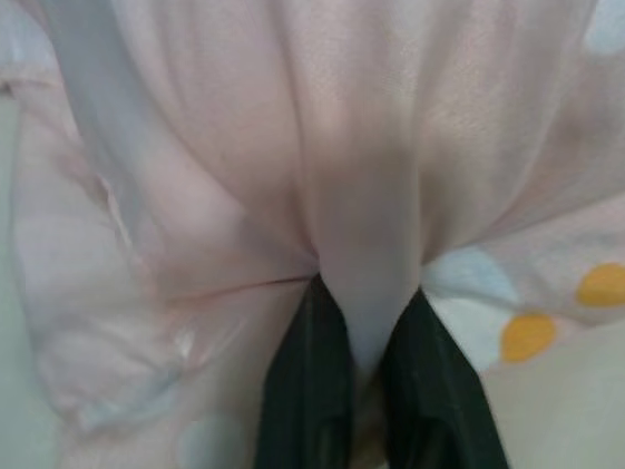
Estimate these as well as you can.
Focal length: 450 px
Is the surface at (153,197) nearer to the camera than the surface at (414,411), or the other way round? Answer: the surface at (414,411)
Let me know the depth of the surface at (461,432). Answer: 63 mm
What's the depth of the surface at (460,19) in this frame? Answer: 67 mm
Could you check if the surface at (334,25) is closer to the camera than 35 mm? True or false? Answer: false
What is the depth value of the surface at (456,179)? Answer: 76 mm
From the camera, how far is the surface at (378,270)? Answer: 71 mm
